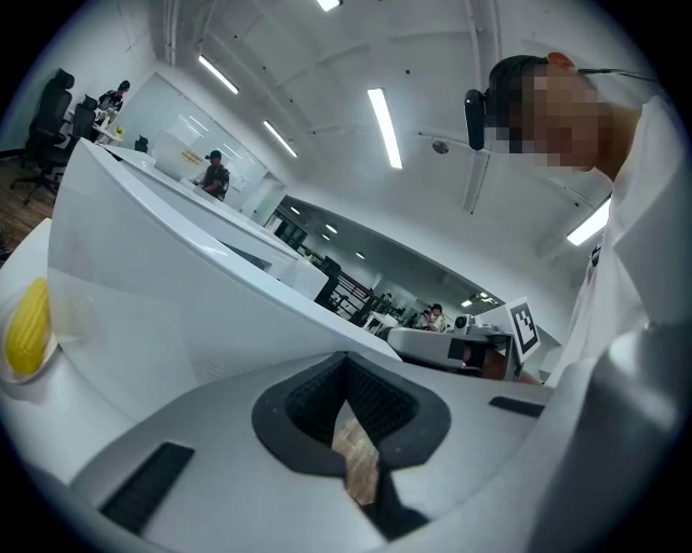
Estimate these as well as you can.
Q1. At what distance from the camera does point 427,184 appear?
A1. Somewhere near 294.6 centimeters.

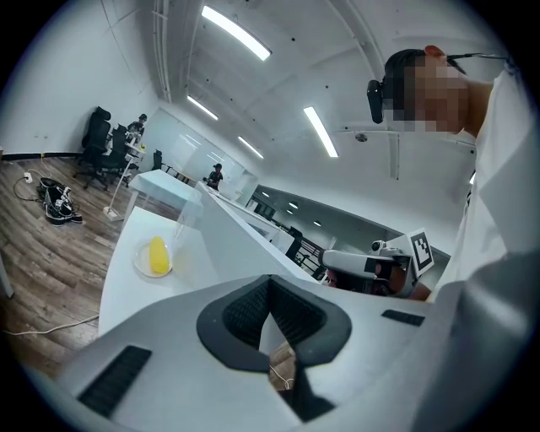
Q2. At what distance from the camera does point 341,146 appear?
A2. Somewhere near 290.6 centimeters.

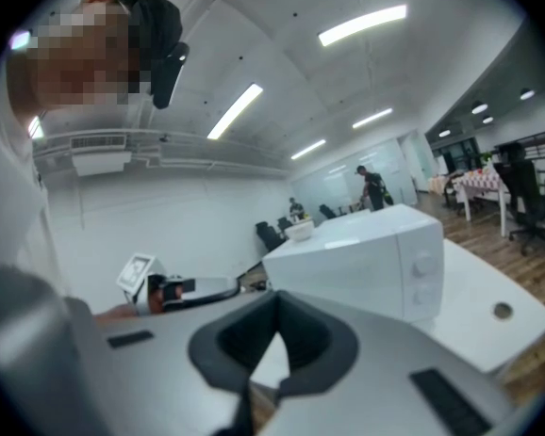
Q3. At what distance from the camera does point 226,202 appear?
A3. Somewhere near 374.5 centimeters.

